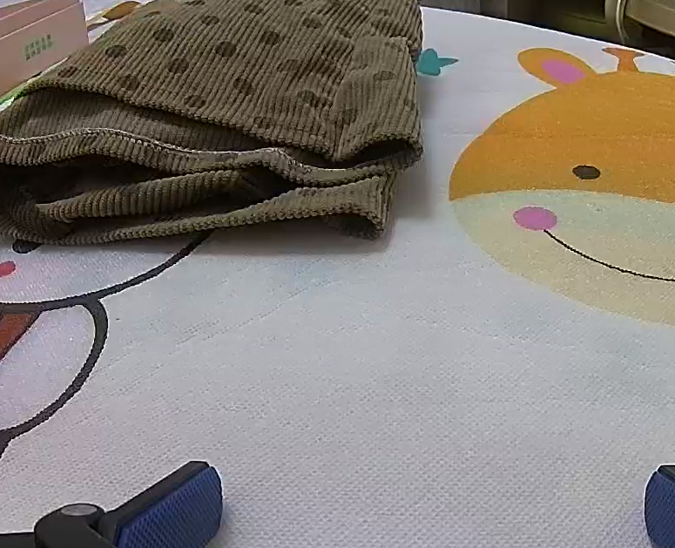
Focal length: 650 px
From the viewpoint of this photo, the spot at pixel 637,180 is 25.9 centimeters away.
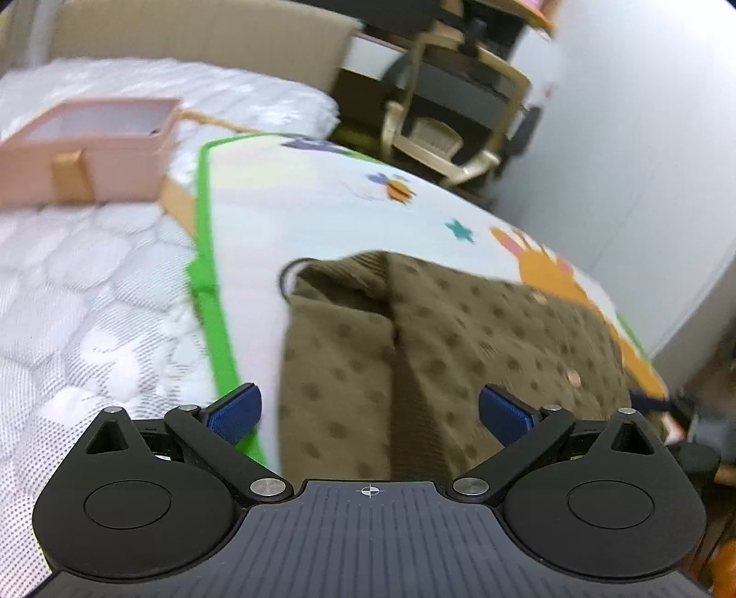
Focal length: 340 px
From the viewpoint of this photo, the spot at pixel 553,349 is 26.1 centimeters away.
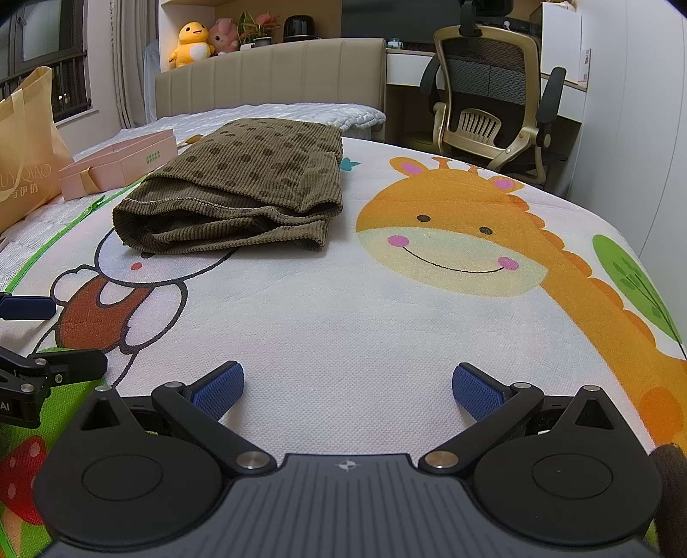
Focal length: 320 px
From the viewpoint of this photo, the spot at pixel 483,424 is 6.5 centimeters away.
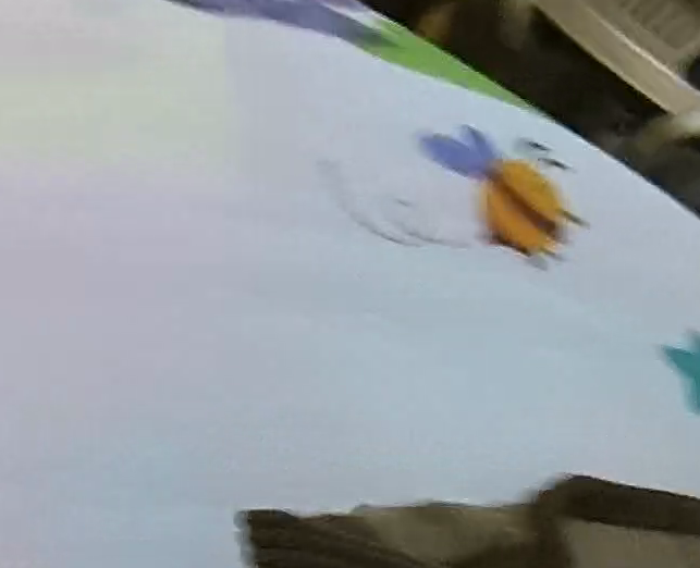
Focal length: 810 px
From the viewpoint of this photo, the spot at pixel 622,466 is 24.3 centimeters away.
